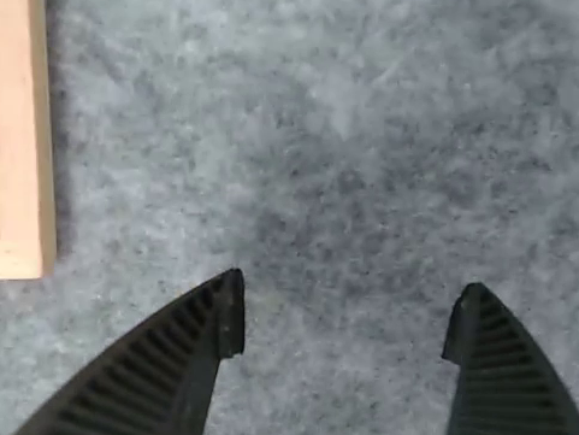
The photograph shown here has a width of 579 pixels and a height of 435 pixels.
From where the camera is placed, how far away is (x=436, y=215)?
138 millimetres

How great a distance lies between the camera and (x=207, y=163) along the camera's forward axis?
0.133m

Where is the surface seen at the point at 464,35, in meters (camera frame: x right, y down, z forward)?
(0.042, -0.044, 0.130)

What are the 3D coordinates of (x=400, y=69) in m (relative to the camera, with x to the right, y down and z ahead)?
(0.027, -0.036, 0.131)

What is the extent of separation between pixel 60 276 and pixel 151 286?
22 mm

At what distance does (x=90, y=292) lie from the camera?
0.451 feet

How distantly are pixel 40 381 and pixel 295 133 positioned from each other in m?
0.091

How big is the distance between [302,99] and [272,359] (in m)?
0.067

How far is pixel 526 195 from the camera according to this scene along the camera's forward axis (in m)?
0.138

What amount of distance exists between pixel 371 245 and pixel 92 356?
3.03 inches

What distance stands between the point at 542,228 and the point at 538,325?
0.085 ft

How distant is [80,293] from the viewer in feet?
0.450

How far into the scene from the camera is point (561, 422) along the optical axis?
85 millimetres

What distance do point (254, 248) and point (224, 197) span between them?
1.5cm

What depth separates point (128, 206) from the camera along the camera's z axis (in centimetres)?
13.4

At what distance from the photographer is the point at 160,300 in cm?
13.9

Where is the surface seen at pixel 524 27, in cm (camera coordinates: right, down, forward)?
(5.6, -4.6, 13.1)

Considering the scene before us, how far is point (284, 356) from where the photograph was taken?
0.466 ft
